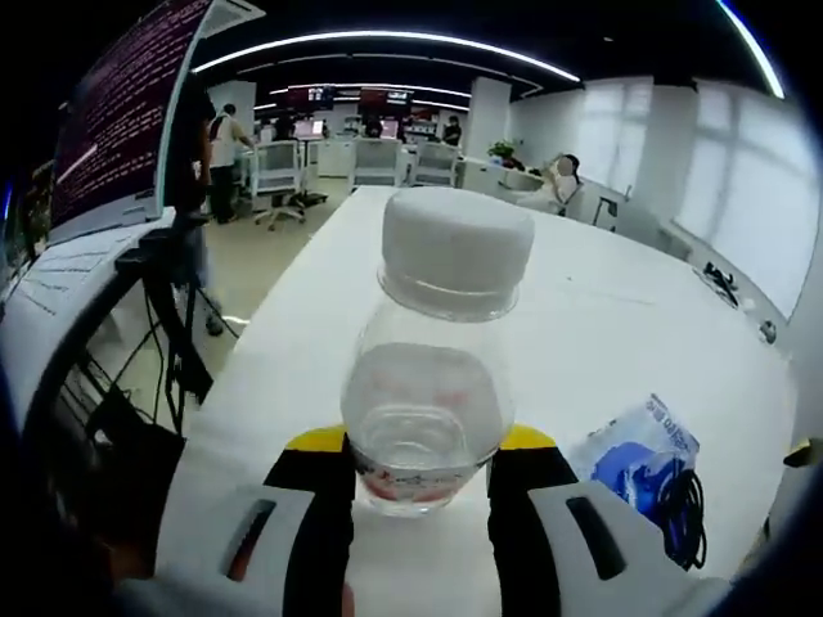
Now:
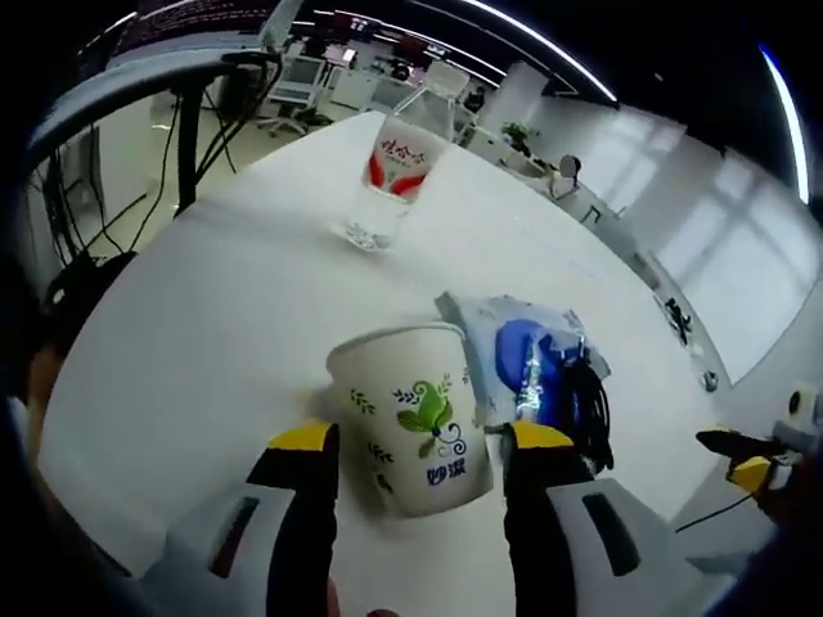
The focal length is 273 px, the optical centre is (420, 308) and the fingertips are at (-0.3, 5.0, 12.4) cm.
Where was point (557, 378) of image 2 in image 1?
[655, 509]
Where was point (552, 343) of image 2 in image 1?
[646, 470]
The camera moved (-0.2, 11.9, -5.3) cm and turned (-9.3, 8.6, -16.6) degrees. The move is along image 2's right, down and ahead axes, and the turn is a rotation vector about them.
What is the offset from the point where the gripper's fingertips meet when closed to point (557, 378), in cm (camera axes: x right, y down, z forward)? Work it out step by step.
In image 1: (655, 509)
Lens distortion: too large to triangulate
Estimated depth ~ 20.6 cm
Right of the camera ~ 11.6 cm
Down from the camera ~ 5.9 cm
Offset = (right, down, depth) - fingertips = (11.6, 5.9, 20.6) - (-0.3, 5.0, 12.4) = (11.9, 0.9, 8.2) cm
Between the fingers? no
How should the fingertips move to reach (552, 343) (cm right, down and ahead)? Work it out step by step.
In image 1: (646, 470)
Lens distortion: too large to triangulate
Estimated depth ~ 23.1 cm
Right of the camera ~ 12.2 cm
Down from the camera ~ 3.3 cm
Offset = (right, down, depth) - fingertips = (12.2, 3.3, 23.1) - (-0.3, 5.0, 12.4) = (12.5, -1.7, 10.7) cm
Between the fingers? no
